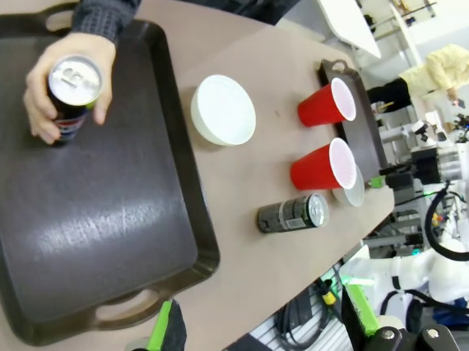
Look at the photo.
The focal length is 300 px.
> Does the can at pixel (307, 211) fit in 80 mm of space side to side?
yes
> how far away is the can at pixel (307, 211) from the camera in this shot
Measure in millimetres. Roughly is fine. Digits only.
422
> Which of the tray at pixel (98, 219) and the red cup at pixel (332, 104) is at the greater distance from the camera?
red cup
